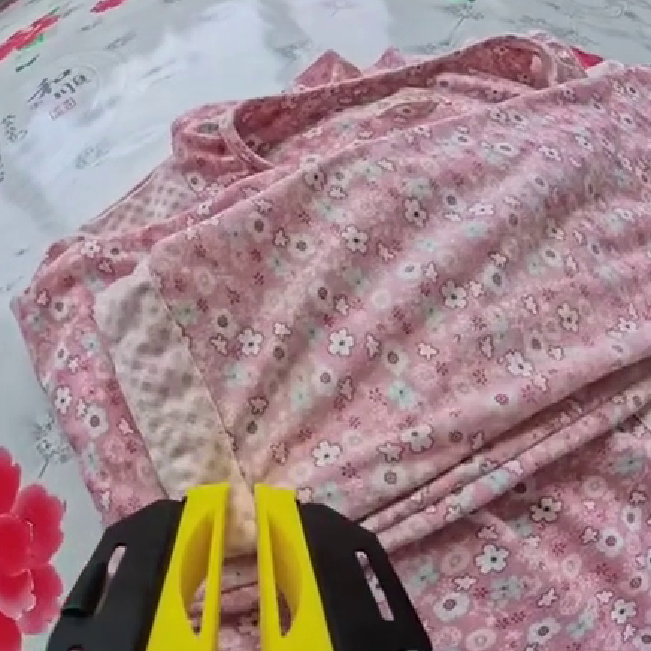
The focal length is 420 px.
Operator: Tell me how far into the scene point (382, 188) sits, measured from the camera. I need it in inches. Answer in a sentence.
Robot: The camera depth at point (382, 188) is 8.3 inches.
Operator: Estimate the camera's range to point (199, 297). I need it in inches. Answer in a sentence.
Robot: The z-distance from the camera to point (199, 297) is 7.5 inches.
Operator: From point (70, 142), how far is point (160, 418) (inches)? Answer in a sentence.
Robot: The real-world distance between point (70, 142) and point (160, 418) is approximately 11.1 inches.
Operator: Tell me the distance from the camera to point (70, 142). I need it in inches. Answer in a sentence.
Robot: From the lens, point (70, 142) is about 12.2 inches away.
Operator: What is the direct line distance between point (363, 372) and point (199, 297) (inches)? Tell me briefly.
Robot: Straight-line distance, point (363, 372) to point (199, 297): 3.2 inches.
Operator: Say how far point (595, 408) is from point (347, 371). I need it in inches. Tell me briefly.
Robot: Straight-line distance, point (595, 408) to point (347, 371): 4.3 inches.
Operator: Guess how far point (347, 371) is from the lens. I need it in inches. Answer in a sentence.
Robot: Looking through the camera, point (347, 371) is about 6.8 inches away.
